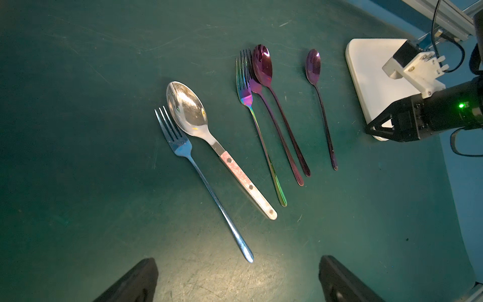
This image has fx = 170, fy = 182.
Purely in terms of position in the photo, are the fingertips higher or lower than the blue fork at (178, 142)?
Lower.

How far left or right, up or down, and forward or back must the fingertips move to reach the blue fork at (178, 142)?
Left by 3.0in, then up by 0.4in, then forward by 5.4in.

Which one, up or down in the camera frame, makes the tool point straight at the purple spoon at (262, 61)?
Up.

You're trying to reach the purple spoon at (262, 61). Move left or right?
Right.

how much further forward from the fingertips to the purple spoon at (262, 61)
9.5in.

